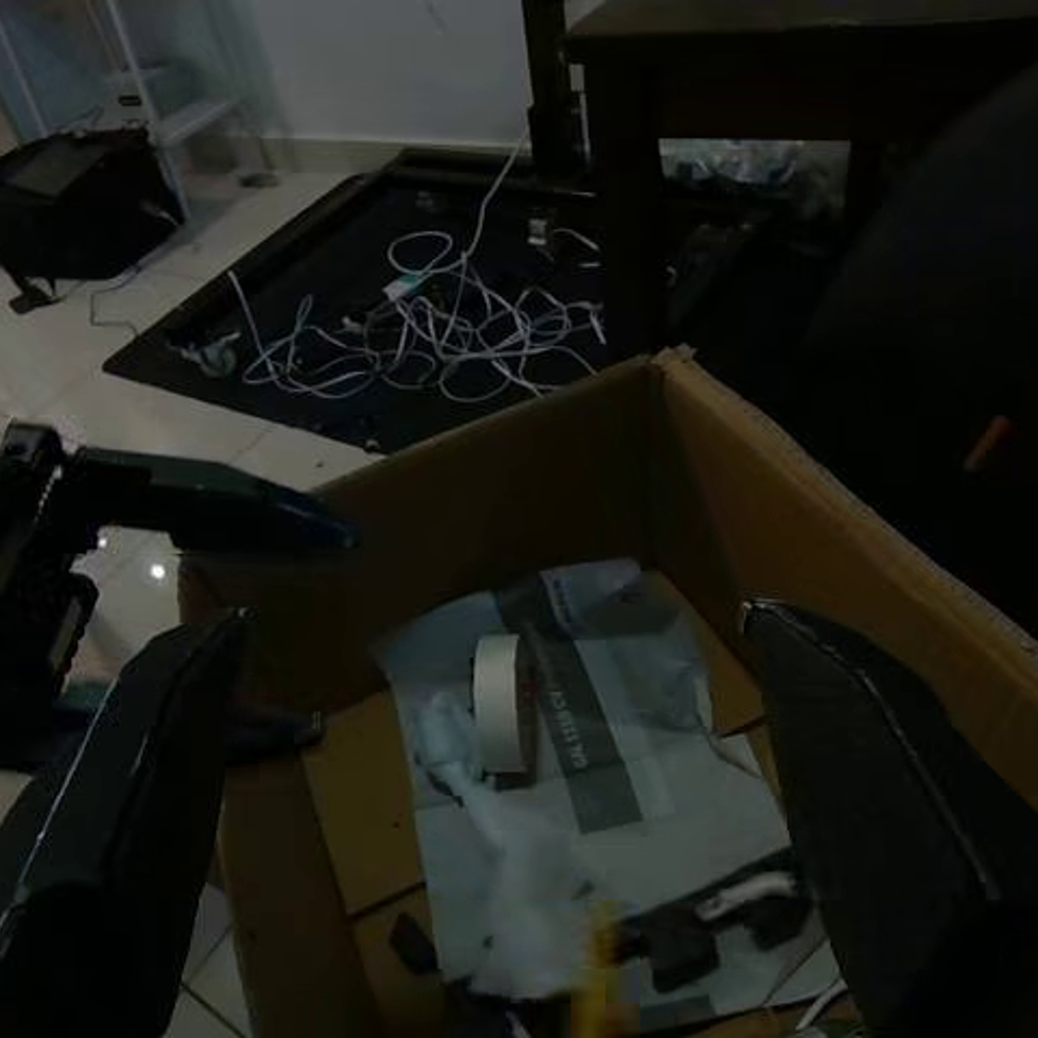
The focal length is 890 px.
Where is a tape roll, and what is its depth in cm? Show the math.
Position in the image: (502, 690)
Endpoints: (502, 636), (502, 773)
Span in the image = 773 - 636 = 137 px
True span ~ 7.4 cm
Depth = focal length * true span / span in the image = 890 * 7.4 / 137 = 48.1 cm
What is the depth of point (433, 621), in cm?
55.8
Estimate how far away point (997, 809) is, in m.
0.07
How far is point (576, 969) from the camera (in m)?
0.41
